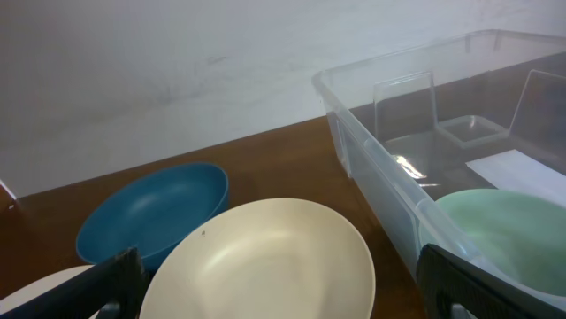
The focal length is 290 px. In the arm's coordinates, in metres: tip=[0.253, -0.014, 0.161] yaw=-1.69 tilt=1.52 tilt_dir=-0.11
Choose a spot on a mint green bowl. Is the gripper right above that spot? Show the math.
Mint green bowl: pixel (511, 222)
Where the gripper would land: below the picture
Gap right in the picture ~ 0.177 m
Gap up in the picture ~ 0.127 m
Picture right, in the arm's axes = (cos(yaw), sin(yaw)) = (cos(-1.69), sin(-1.69)) = (-0.119, -0.993)
Picture up, in the arm's axes = (-sin(yaw), cos(yaw)) = (0.993, -0.119)
Move = gap right * picture right + gap up * picture up = 0.177 * (-0.119, -0.993) + 0.127 * (0.993, -0.119) = (0.105, -0.191) m
Goal = tip + move = (0.253, -0.014) + (0.105, -0.191) = (0.358, -0.205) m
Length of the move = sqrt(0.105**2 + (-0.191)**2) = 0.218 m
Lined up (within 0.02 m)? 0.218 >= 0.02, so no
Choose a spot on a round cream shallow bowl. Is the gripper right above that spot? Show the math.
Round cream shallow bowl: pixel (274, 261)
Where the gripper would land: below the picture
Gap right in the picture ~ -0.047 m
Gap up in the picture ~ 0.151 m
Picture right, in the arm's axes = (cos(yaw), sin(yaw)) = (cos(-1.69), sin(-1.69)) = (-0.119, -0.993)
Picture up, in the arm's axes = (-sin(yaw), cos(yaw)) = (0.993, -0.119)
Move = gap right * picture right + gap up * picture up = -0.047 * (-0.119, -0.993) + 0.151 * (0.993, -0.119) = (0.156, 0.029) m
Goal = tip + move = (0.253, -0.014) + (0.156, 0.029) = (0.409, 0.015) m
Length of the move = sqrt(0.156**2 + 0.029**2) = 0.159 m
Lined up (within 0.02 m)? 0.159 >= 0.02, so no
